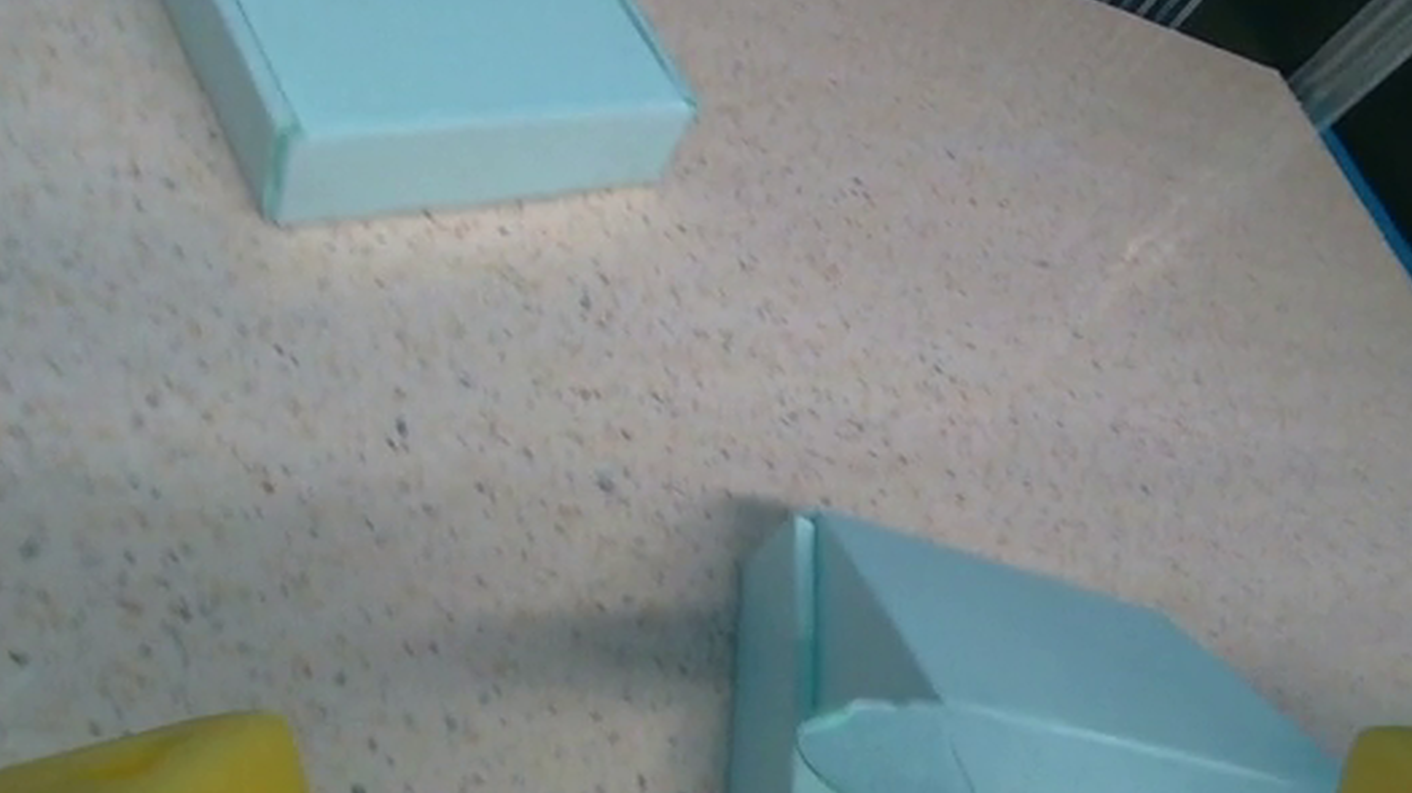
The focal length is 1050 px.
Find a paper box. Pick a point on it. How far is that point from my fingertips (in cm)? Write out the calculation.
Where the fingertips would meet: at (818, 775), depth ~ 9.3 cm
Paper box: at (394, 57), depth ~ 33.2 cm
Ahead = object depth - fingertip depth = 33.2 - 9.3 = 23.9 cm
Right of the fingertips ~ -13.2 cm
Down from the fingertips ~ -14.1 cm
Straight-line distance = sqrt(ahead**2 + right**2 + down**2) = sqrt(23.9**2 + (-13.2)**2 + (-14.1)**2) = 30.7 cm
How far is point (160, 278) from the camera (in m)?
0.299
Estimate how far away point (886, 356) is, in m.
0.434
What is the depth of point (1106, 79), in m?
0.693
